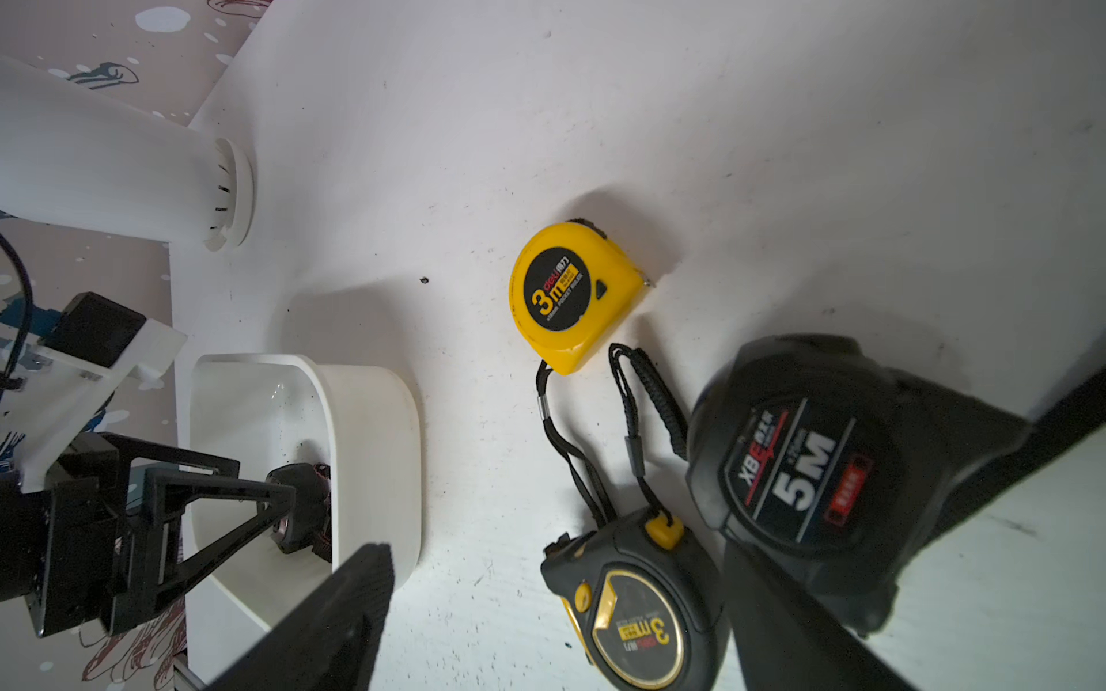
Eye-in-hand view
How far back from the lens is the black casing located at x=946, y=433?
roughly 9.9 centimeters
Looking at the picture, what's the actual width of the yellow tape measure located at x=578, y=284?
roughly 5.7 centimeters
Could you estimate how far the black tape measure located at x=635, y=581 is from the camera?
roughly 14.6 centimeters
